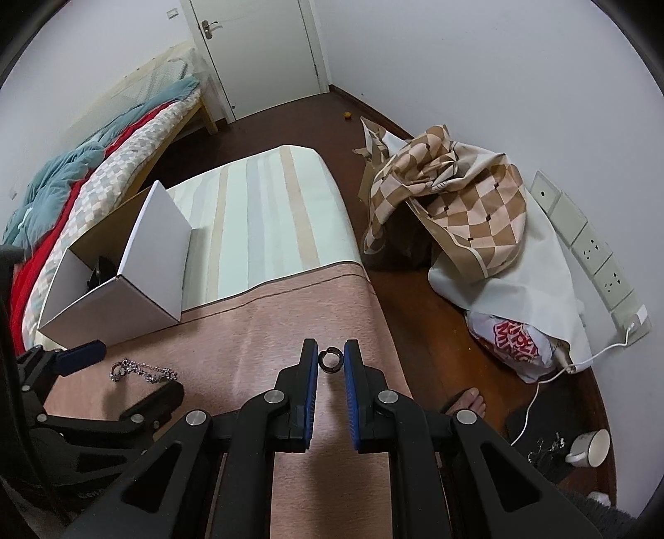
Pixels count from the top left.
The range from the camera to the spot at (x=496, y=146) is 51.9 centimeters.
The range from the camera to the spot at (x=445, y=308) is 60.1 centimeters.
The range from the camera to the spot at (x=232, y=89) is 157.4 centimeters.
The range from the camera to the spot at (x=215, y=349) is 16.3 centimeters.
